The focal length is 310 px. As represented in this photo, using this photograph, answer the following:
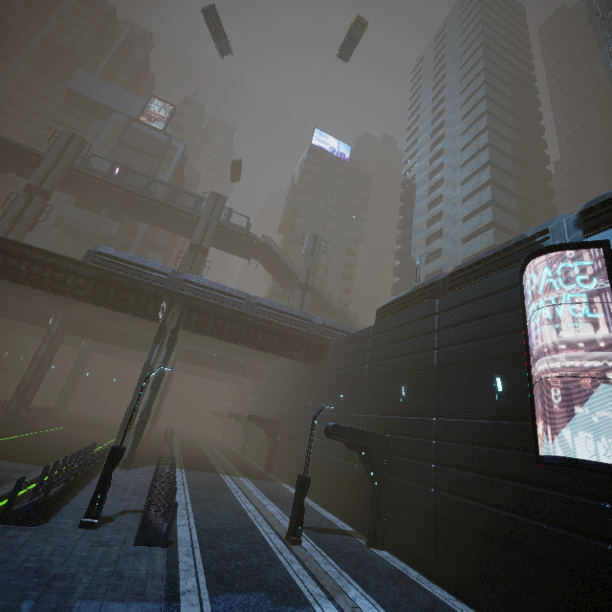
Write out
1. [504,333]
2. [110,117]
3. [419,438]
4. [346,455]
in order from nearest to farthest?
[504,333], [419,438], [346,455], [110,117]

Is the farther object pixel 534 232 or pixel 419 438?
pixel 419 438

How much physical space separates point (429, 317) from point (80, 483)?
61.6ft

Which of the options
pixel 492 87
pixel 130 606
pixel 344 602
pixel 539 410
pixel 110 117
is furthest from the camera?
pixel 110 117

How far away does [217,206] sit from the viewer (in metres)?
38.8

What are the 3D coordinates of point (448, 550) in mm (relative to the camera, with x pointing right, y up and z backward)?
(5340, -9188, -11508)

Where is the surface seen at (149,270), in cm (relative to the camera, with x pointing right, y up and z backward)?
(-1170, 268, -2291)

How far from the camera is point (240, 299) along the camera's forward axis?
2498 cm

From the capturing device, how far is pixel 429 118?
5275 centimetres

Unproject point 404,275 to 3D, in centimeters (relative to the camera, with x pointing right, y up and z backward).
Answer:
(1471, 452, -4594)

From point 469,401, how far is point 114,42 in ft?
329

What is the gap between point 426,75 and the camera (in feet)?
195

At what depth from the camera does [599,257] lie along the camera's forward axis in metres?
9.84

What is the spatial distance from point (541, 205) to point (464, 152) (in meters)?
11.8

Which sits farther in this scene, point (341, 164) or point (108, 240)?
point (341, 164)

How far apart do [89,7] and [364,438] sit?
337 ft

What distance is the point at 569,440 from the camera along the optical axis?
8953mm

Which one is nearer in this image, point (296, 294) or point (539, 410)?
point (539, 410)

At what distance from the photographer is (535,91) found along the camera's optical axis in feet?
157

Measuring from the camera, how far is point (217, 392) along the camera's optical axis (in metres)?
77.4

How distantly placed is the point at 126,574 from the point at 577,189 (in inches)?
3011

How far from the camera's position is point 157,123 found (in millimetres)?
58031

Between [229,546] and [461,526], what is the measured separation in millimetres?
8563
